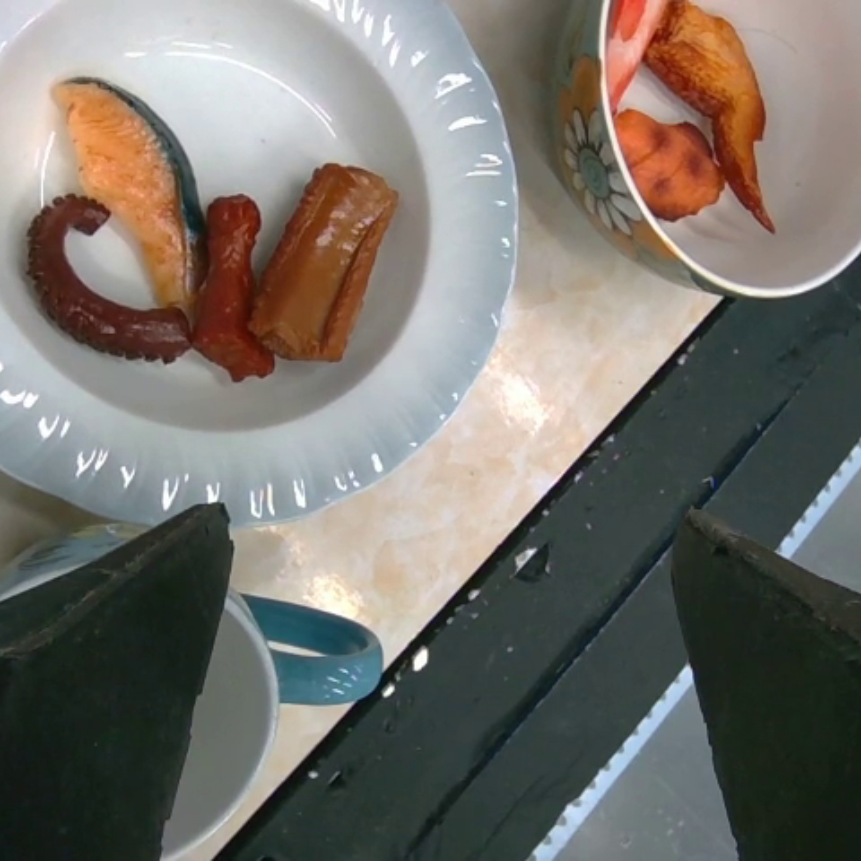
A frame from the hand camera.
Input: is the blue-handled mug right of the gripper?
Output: No
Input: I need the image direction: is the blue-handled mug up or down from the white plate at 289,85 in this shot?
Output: down
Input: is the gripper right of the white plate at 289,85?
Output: Yes
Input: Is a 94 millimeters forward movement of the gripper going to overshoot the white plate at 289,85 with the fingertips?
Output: No
